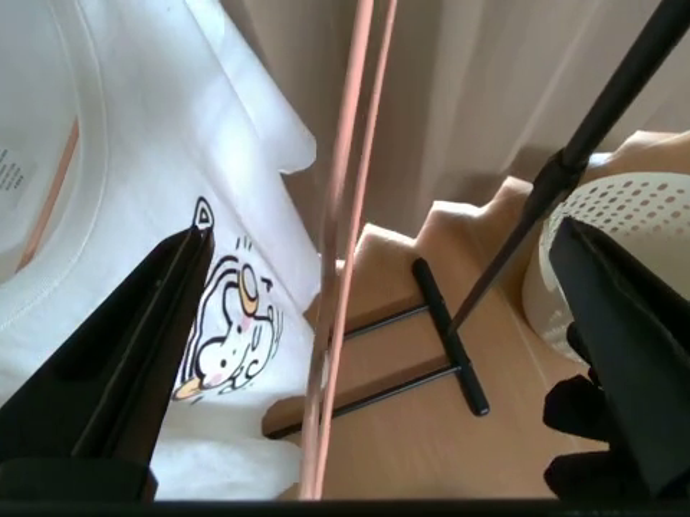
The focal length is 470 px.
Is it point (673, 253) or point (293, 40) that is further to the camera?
point (673, 253)

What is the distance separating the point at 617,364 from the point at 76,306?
0.266 meters

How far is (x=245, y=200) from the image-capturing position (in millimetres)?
438

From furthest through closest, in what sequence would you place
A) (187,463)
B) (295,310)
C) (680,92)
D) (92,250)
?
(680,92), (295,310), (187,463), (92,250)

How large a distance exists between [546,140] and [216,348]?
849 mm

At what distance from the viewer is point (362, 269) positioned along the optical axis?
3.962ft

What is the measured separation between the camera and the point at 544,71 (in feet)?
2.426

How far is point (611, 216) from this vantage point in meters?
1.075

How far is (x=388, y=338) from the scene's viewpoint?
1.138 meters

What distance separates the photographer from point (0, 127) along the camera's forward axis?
211 mm

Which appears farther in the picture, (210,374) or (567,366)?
(567,366)

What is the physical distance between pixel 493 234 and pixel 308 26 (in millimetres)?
849

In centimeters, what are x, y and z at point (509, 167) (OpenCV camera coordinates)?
(36.9, -20.4, 104.7)

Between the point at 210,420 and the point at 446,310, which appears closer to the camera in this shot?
the point at 210,420

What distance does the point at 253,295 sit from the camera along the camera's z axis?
490 millimetres

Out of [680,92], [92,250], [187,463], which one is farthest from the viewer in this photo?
[680,92]

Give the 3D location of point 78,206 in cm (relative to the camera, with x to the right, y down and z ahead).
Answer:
(-14.3, -2.8, 25.4)

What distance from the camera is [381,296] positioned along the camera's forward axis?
117.8cm

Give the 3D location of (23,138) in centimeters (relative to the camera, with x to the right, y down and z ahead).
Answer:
(-15.0, -5.6, 22.1)

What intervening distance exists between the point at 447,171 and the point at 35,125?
90.5cm

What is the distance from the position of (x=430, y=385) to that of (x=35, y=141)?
0.993 meters

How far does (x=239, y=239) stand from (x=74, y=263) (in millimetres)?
187

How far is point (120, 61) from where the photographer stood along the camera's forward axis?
25.5cm
